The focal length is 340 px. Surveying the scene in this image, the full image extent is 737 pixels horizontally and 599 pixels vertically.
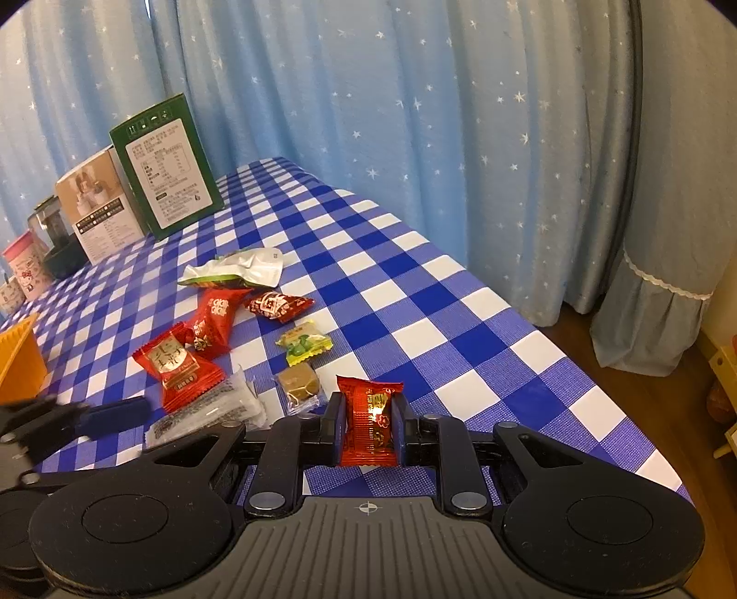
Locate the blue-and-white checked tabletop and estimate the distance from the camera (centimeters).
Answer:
(414, 295), 26.2 centimeters

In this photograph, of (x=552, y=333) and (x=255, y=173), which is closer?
(x=255, y=173)

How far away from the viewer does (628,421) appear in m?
0.15

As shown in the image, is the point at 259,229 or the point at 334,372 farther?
the point at 259,229

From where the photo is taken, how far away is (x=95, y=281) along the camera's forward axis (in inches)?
17.13

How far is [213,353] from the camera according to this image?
0.819ft

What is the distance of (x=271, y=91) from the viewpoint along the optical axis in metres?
0.66

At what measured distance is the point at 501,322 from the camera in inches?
8.79

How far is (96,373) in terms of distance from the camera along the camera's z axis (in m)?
0.27

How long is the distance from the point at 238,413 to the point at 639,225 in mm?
1105

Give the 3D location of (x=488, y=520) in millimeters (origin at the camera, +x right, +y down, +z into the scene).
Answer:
(22, 37, 53)

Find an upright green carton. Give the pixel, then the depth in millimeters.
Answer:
(168,170), 424 millimeters

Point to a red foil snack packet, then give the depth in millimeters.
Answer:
[371,420], 133 millimeters

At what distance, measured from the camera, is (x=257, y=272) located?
30.6 cm

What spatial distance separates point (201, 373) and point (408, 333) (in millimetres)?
150

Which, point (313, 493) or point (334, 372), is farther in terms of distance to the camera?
point (334, 372)

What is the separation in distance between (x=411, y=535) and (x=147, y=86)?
0.88 meters

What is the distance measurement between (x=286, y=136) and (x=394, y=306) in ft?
2.27

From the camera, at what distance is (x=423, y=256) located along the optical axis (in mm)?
298

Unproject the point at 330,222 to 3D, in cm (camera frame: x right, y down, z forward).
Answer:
(-4.1, -11.0, 38.5)
